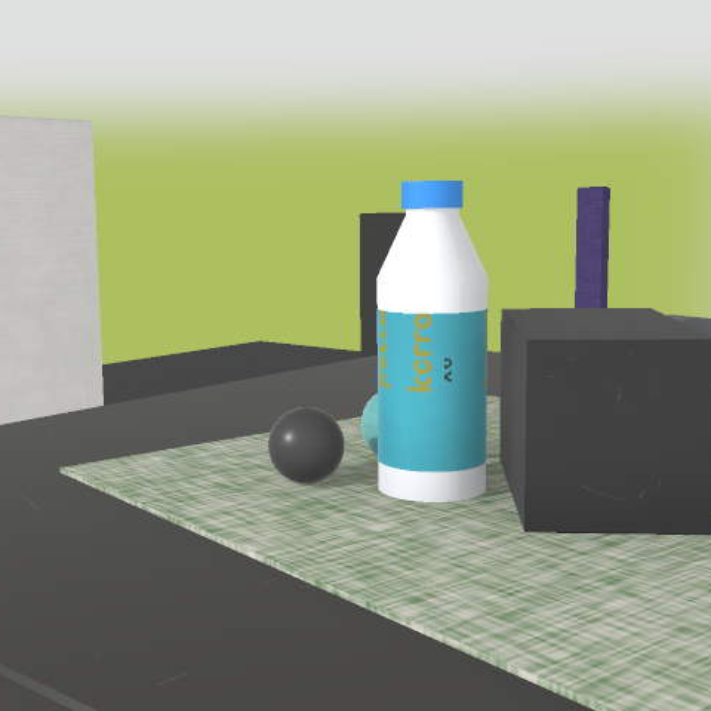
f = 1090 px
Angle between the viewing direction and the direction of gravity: 82 degrees
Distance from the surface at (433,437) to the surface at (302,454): 67 millimeters
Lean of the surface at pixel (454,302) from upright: 0 degrees
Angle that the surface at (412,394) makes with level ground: 90 degrees
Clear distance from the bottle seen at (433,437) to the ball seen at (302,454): 18 millimeters
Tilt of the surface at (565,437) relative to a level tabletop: 90 degrees
